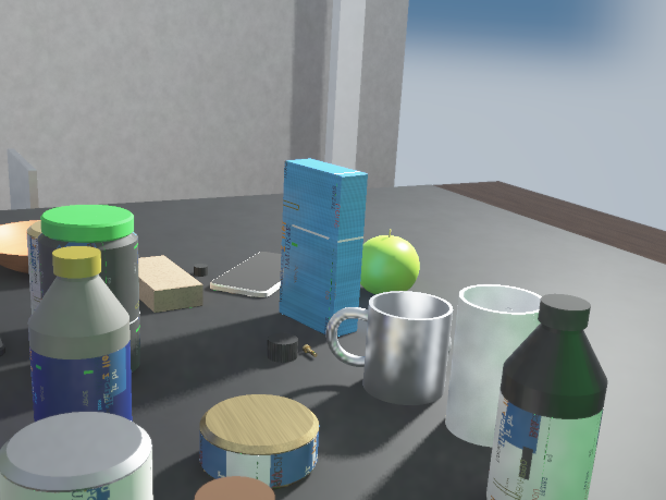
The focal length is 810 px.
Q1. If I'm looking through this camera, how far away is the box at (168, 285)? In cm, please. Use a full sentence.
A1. Looking through the camera, the box at (168, 285) is about 86.9 cm away.

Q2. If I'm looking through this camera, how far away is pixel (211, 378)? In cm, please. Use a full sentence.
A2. Looking through the camera, pixel (211, 378) is about 71.4 cm away.

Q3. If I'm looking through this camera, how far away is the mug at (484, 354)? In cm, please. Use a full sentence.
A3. Looking through the camera, the mug at (484, 354) is about 60.4 cm away.

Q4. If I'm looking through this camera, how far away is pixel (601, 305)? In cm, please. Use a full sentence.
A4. Looking through the camera, pixel (601, 305) is about 96.4 cm away.

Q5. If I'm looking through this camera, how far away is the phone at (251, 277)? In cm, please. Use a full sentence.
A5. Looking through the camera, the phone at (251, 277) is about 96.9 cm away.

